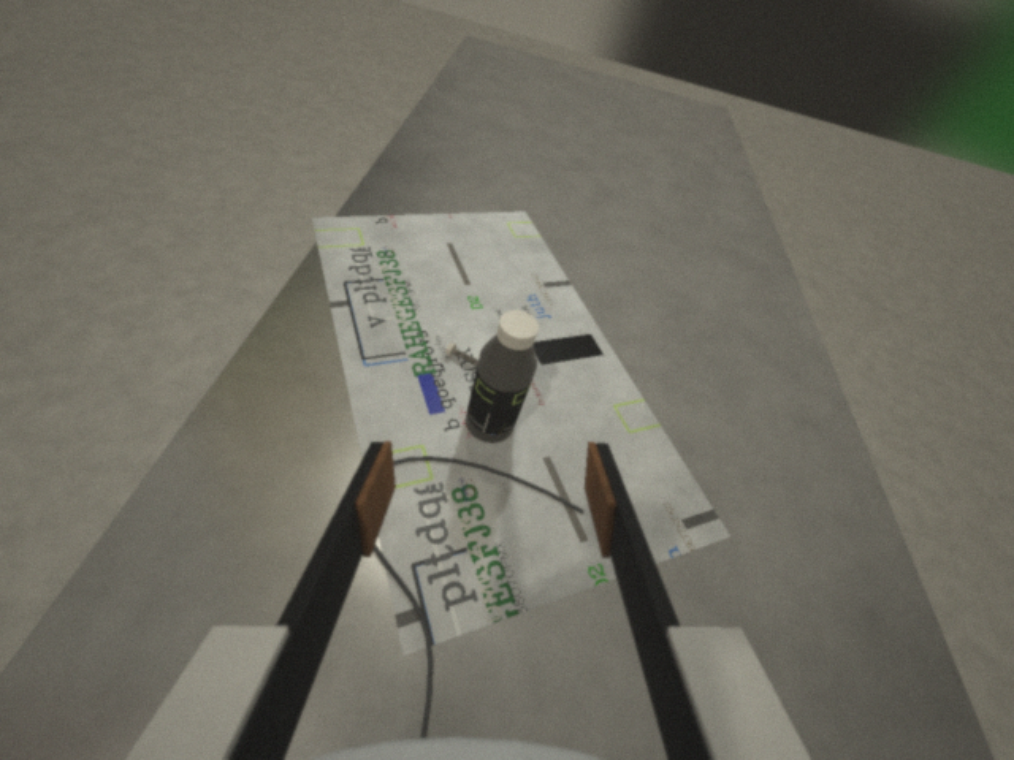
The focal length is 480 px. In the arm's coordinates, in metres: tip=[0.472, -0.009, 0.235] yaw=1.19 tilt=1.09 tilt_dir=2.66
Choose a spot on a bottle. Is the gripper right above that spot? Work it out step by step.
Bottle: at (503, 379)
Where the gripper would land if it went straight down: (437, 619)
Offset right in the image ≈ 0.029 m
Offset up in the image ≈ 0.153 m
Image right, in the arm's axes = (cos(yaw), sin(yaw)) = (cos(1.19), sin(1.19)) = (0.372, 0.928)
Image up, in the arm's axes = (-sin(yaw), cos(yaw)) = (-0.928, 0.372)
Move = offset right * image right + offset up * image up = 0.029 * (0.372, 0.928) + 0.153 * (-0.928, 0.372) = (-0.131, 0.084) m
Target = tip + move = (0.472, -0.009) + (-0.131, 0.084) = (0.341, 0.075) m
Length of the move = sqrt((-0.131)^2 + 0.084^2) = 0.156 m
Lined up (within 0.02 m)? 0.156 >= 0.02, so no
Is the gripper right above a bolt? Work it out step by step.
Bolt: at (460, 353)
Where the gripper would land if it went straight down: (437, 619)
Offset right in the image ≈ 0.000 m
Offset up in the image ≈ 0.250 m
Image right, in the arm's axes = (cos(yaw), sin(yaw)) = (cos(1.19), sin(1.19)) = (0.372, 0.928)
Image up, in the arm's axes = (-sin(yaw), cos(yaw)) = (-0.928, 0.372)
Move = offset right * image right + offset up * image up = 0.000 * (0.372, 0.928) + 0.250 * (-0.928, 0.372) = (-0.232, 0.093) m
Target = tip + move = (0.472, -0.009) + (-0.232, 0.093) = (0.240, 0.084) m
Length of the move = sqrt((-0.232)^2 + 0.093^2) = 0.250 m
Lined up (within 0.02 m)? 0.250 >= 0.02, so no
